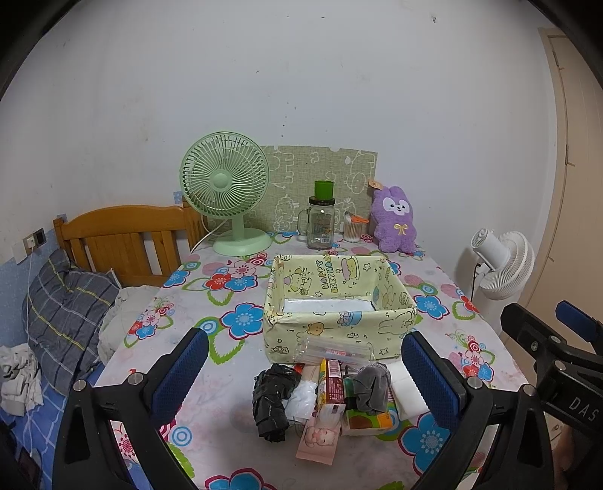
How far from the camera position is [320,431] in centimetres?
21.1

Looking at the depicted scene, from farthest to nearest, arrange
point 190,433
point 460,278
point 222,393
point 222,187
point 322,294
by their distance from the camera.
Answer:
point 460,278, point 222,187, point 322,294, point 222,393, point 190,433

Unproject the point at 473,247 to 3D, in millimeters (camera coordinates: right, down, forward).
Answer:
(631, -61, 693)

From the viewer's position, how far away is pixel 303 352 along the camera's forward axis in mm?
281

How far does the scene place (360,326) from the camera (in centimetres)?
27.5

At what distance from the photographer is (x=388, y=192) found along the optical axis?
689mm

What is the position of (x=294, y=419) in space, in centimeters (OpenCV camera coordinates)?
(-1.1, 17.7, 22.0)

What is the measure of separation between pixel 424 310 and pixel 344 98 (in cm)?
64.0

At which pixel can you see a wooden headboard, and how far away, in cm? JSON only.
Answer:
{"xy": [124, 241], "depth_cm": 74.2}

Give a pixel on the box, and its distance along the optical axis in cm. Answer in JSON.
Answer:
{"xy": [391, 299], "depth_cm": 33.9}

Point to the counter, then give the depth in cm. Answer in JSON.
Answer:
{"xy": [211, 411], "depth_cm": 23.2}

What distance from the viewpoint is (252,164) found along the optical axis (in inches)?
18.72

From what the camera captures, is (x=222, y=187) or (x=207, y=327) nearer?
(x=207, y=327)

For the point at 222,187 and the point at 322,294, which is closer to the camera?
the point at 322,294

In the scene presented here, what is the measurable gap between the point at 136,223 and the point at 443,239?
1202mm

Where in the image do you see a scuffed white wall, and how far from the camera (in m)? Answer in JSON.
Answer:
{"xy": [301, 75], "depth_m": 0.541}

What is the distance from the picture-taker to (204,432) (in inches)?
8.00

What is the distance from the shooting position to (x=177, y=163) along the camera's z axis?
65.3 centimetres

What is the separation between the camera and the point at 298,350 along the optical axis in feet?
0.932

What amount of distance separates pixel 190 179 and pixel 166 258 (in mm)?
442

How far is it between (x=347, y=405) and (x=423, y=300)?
0.314 m
